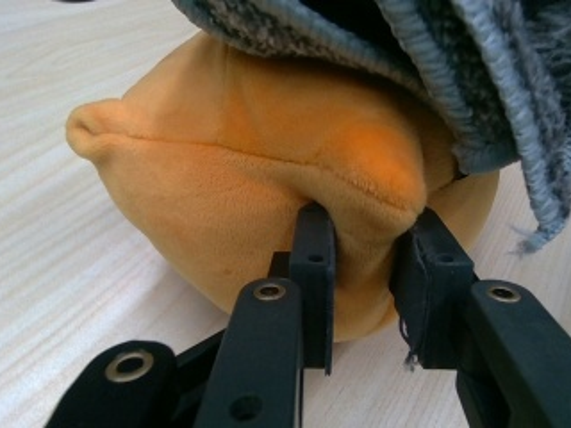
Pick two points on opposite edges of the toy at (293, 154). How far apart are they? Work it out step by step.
Actual span ≈ 7.8 cm
Edges: (182, 273), (364, 79)
Span in the image = √((364 - 182)² + (273 - 79)²) = 266 px
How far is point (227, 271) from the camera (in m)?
0.107
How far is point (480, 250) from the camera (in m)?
0.207
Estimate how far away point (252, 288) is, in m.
0.071
